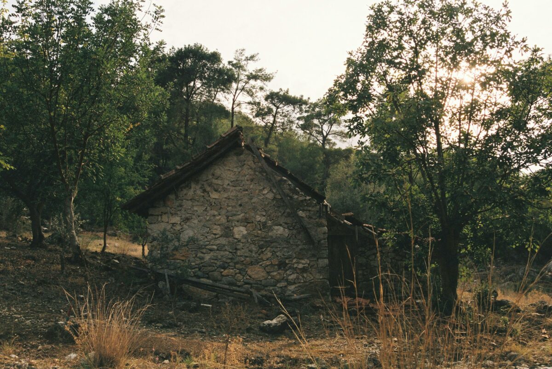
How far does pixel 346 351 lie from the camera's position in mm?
3594

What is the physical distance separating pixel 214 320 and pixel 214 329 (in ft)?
2.18

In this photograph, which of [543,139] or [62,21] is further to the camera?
[62,21]

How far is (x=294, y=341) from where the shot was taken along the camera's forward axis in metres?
7.73

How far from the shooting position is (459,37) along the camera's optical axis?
1062cm

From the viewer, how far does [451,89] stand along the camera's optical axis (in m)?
10.5

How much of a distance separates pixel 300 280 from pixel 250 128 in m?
27.9

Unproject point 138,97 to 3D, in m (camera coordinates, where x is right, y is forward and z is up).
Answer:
(-4.12, 12.72, 2.61)

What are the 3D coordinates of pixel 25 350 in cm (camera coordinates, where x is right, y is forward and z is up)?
(-344, 585, -228)

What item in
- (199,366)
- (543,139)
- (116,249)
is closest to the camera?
(199,366)

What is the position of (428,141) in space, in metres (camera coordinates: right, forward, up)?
(3.85, 10.72, 1.09)

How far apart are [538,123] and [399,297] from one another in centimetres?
573

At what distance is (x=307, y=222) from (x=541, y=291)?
1250 centimetres

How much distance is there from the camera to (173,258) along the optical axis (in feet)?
35.3

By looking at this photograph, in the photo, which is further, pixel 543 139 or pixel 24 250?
pixel 24 250

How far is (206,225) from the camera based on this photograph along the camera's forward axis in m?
10.8

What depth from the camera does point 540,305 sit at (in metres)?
11.7

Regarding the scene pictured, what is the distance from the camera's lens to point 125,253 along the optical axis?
20.4 metres

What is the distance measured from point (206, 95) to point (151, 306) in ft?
82.2

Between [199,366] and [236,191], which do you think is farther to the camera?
[236,191]

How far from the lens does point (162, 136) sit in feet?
97.8

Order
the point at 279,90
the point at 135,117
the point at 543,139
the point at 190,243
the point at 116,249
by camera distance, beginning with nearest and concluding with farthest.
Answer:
1. the point at 543,139
2. the point at 190,243
3. the point at 135,117
4. the point at 116,249
5. the point at 279,90

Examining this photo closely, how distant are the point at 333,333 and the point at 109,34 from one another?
9.83m
